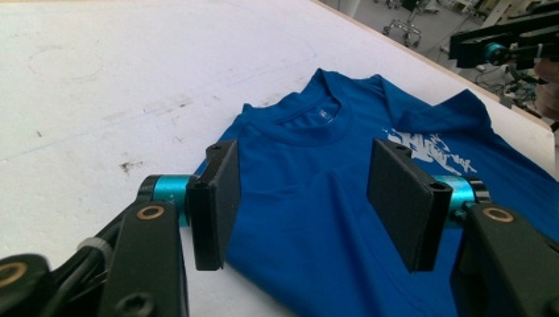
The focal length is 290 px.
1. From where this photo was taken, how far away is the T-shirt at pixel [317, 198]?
About 19.9 centimetres
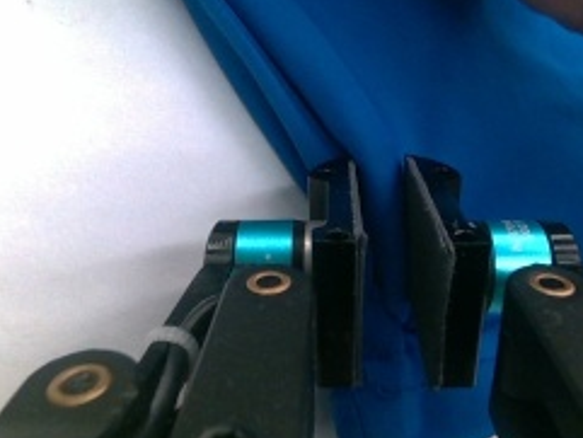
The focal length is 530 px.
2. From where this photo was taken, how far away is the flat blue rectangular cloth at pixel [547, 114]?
About 16.8 centimetres
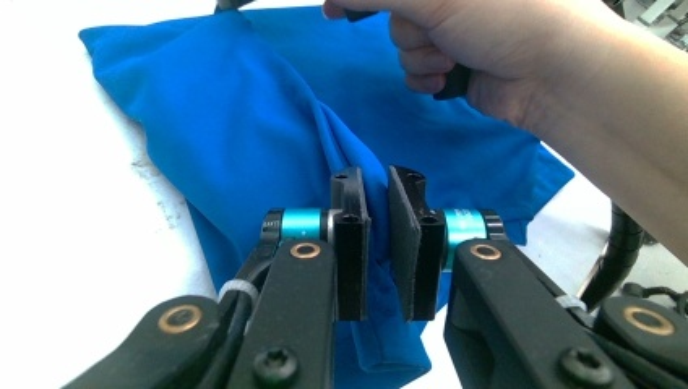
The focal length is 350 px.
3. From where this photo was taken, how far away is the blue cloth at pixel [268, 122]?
About 16.0 centimetres
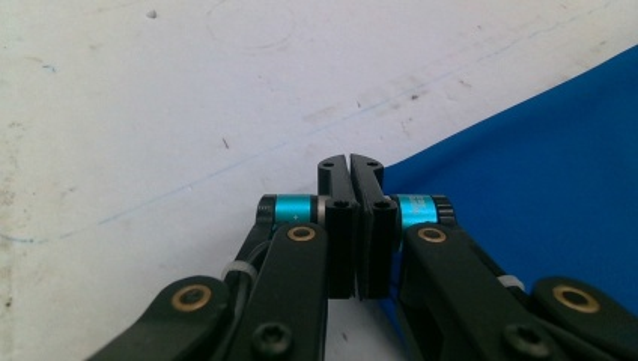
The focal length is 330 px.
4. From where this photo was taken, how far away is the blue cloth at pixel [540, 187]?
About 14.0 centimetres
